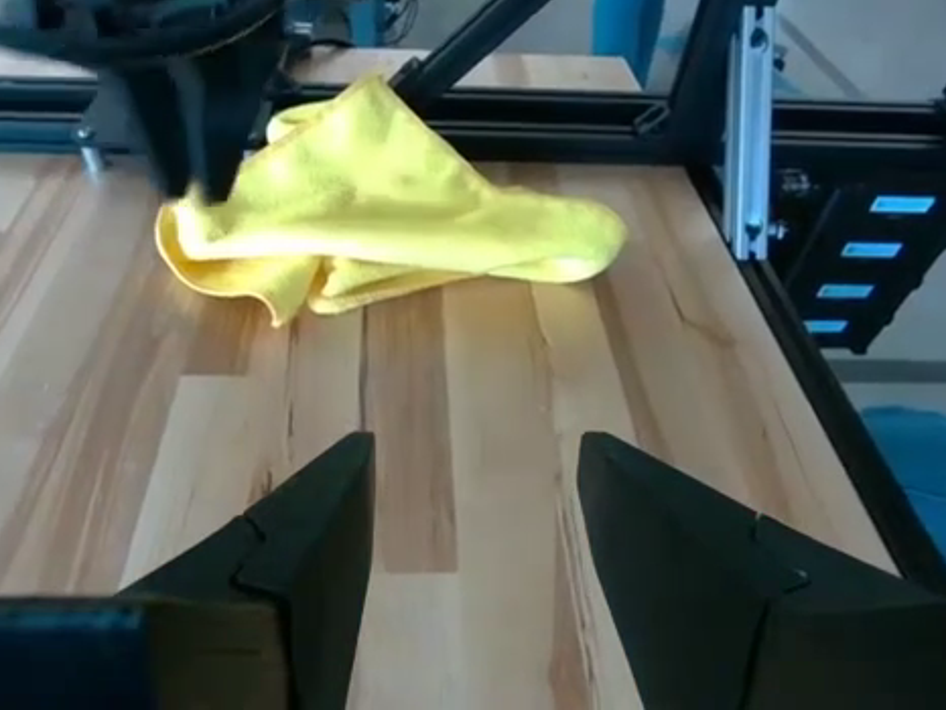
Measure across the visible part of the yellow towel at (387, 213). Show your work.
True size ≈ 11.9 cm
Edges: (367, 77), (399, 293)
Size in the image = √((399 − 367)² + (293 − 77)²) = 218 px
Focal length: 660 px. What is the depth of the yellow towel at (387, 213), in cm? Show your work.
Distance from the camera = focal length × true size ÷ size in the image = 660 × 11.9 ÷ 218 = 36.0 cm
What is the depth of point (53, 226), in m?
0.404
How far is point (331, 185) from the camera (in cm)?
37.3
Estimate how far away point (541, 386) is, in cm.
33.1
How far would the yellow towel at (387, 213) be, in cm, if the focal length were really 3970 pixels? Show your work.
Distance from the camera = focal length × true size ÷ size in the image = 3970 × 11.9 ÷ 218 = 216.7 cm
